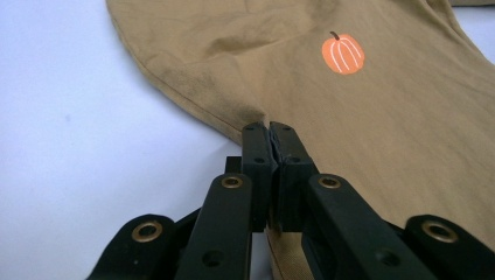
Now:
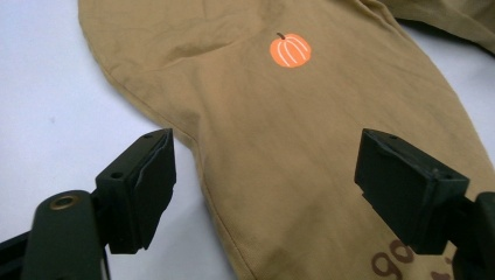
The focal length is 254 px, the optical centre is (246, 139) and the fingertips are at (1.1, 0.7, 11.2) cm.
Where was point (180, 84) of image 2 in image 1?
[227, 80]
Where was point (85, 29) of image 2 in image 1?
[115, 15]
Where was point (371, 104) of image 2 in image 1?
[437, 125]
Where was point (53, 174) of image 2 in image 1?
[66, 182]
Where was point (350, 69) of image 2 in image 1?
[411, 82]
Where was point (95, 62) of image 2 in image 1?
[125, 53]
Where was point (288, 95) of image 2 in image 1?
[339, 105]
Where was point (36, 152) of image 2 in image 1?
[49, 154]
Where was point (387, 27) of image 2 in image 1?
[454, 38]
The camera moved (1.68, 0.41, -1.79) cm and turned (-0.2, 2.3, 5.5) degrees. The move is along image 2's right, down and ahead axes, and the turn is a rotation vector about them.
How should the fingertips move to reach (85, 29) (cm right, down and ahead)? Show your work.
Same point in image 1: (115, 15)
Lens distortion: small
Without the rotation = (115, 15) rotated by (0.2, -2.3, -5.5) degrees = (90, 25)
Disparity in x = 90 - 85 = 5 px, too small to triangulate
Estimated depth ≈ 18.4 cm
Right of the camera ≈ -11.8 cm
Down from the camera ≈ -8.1 cm
From the fingertips = (right, down, depth) - fingertips = (-11.8, -8.1, 18.4) - (1.1, 0.7, 11.2) = (-12.9, -8.8, 7.2) cm
Would closing now pinch that exact spot? no
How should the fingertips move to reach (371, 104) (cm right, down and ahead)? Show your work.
Same point in image 1: (437, 125)
Lens distortion: small
Without the rotation = (437, 125) rotated by (0.2, -2.3, -5.5) degrees = (419, 107)
Disparity in x = 419 - 371 = 48 px
Pixels from centre = 419 - 246 = 173 px
Depth = (focal length * move right - pixels from centre * move ahead) / disparity = (254 * 1.68 - 173 * (-1.79)) / 48 = (426.72 - (-309.67)) / 48 = 736.39 / 48 = 15.3 cm
Right of the camera = (x - centre x) * depth / focal length = (371 - 246) * 15.3 / 254 = 7.5 cm
Down from the camera = (y - centre y) * depth / focal length = (104 - 139) * 15.3 / 254 = -2.1 cm
From the fingertips = (right, down, depth) - fingertips = (7.5, -2.1, 15.3) - (1.1, 0.7, 11.2) = (6.4, -2.8, 4.1) cm
Would closing now pinch that exact spot? no
